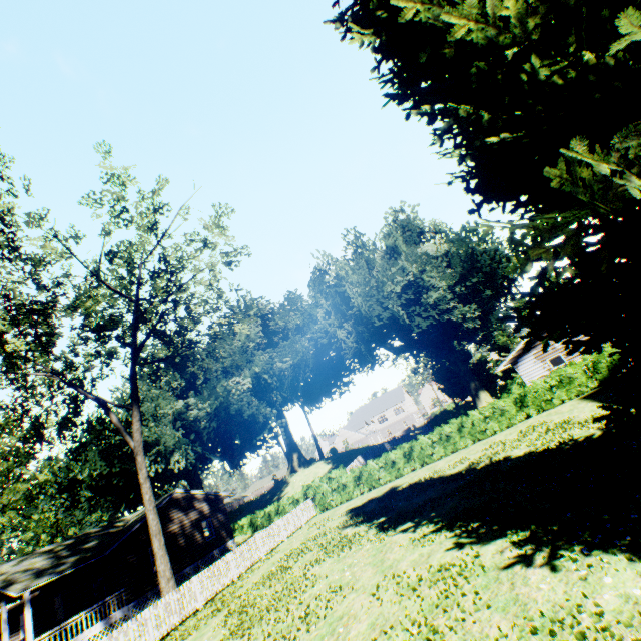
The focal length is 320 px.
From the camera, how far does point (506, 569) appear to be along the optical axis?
643 centimetres

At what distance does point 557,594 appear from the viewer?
5121 mm

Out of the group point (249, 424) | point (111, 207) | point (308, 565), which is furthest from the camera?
point (249, 424)

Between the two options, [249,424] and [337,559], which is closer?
[337,559]

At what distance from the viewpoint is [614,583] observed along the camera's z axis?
188 inches

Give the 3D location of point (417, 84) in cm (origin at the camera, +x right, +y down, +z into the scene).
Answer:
(304, -743, 1009)

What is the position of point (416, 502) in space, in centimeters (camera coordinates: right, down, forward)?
(441, 838, 1478)

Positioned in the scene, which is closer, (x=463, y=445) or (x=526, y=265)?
(x=526, y=265)

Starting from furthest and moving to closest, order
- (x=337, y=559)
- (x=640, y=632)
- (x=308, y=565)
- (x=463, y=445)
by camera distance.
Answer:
1. (x=463, y=445)
2. (x=308, y=565)
3. (x=337, y=559)
4. (x=640, y=632)

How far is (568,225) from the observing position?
5520 mm

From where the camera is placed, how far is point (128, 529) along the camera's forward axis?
23016 millimetres

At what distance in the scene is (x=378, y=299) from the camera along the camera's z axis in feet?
106

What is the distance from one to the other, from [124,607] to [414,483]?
20.0 metres

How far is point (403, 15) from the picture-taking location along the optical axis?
288 inches

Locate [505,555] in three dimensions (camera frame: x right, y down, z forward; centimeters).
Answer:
(400, 508, 693)

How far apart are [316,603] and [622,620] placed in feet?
25.5

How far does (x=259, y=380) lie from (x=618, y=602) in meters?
40.3

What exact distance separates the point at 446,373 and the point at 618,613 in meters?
55.1

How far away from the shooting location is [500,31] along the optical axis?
6172 millimetres

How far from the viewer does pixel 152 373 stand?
42438mm

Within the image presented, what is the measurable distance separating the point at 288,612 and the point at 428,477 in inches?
458

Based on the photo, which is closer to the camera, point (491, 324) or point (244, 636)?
point (244, 636)

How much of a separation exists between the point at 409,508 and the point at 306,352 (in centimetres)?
3092
